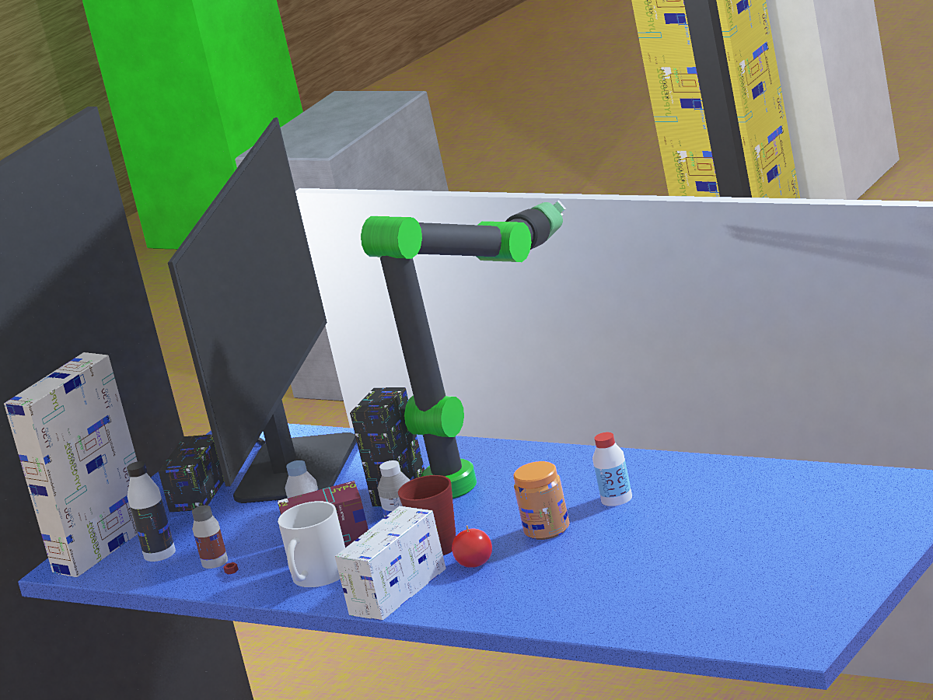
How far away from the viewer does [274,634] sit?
6002 millimetres

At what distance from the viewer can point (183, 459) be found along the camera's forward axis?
16.818ft

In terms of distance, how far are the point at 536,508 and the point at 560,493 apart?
0.045 meters

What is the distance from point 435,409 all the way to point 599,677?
0.887 m

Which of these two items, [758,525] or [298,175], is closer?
[758,525]

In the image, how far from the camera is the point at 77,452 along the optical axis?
4952mm

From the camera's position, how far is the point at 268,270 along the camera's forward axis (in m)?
5.136

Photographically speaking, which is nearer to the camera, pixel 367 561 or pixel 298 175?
pixel 367 561

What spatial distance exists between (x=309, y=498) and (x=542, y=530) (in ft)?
1.265

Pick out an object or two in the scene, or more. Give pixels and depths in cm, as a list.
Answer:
- bottle (610, 471): 479.4 cm

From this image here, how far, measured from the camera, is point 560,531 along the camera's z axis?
4.756 metres

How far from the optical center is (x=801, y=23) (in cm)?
725.2

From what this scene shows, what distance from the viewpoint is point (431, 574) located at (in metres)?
4.709

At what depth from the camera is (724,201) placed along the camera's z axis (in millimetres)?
5125

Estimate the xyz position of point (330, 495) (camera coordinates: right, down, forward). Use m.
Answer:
(-0.212, 0.226, 4.876)

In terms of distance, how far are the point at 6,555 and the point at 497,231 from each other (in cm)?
98.2

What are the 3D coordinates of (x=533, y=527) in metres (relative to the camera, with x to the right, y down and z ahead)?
(0.102, 0.270, 4.750)

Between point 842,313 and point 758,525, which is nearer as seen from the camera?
point 758,525
